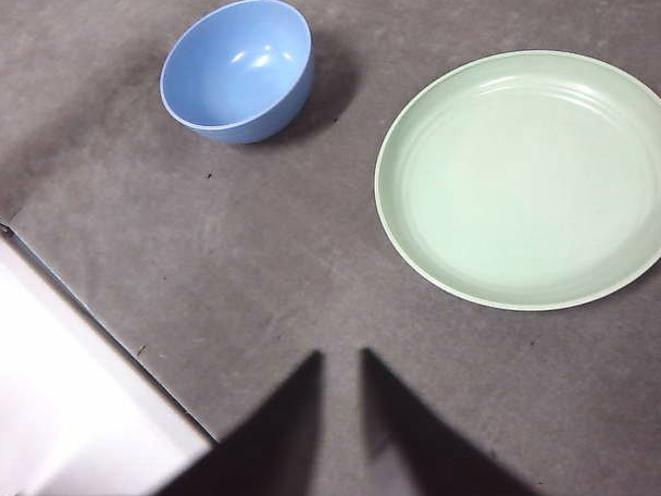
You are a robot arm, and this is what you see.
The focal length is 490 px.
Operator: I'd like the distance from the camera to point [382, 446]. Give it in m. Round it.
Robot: 0.09 meters.
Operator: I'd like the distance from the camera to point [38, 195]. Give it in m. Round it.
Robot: 0.49 meters.
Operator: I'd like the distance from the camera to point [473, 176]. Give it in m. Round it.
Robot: 0.36 meters.
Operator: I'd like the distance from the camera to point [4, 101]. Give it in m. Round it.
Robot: 0.57 meters.
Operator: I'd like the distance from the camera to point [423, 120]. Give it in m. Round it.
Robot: 0.38 meters.
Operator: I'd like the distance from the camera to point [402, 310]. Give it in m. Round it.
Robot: 0.34 meters.
